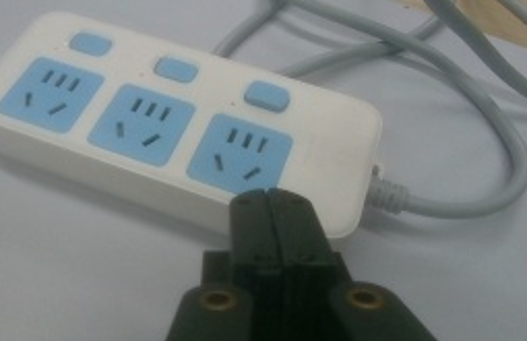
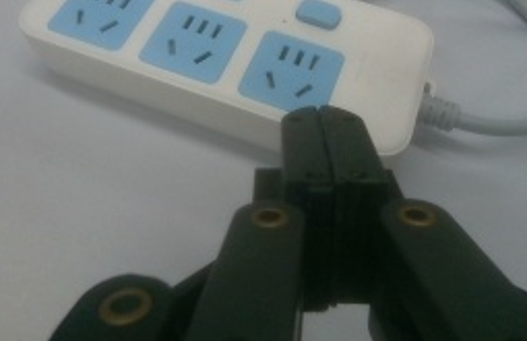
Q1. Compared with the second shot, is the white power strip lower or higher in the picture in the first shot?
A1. lower

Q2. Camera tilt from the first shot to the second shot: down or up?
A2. down

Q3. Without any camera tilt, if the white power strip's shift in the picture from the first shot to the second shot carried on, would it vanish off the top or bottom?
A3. top

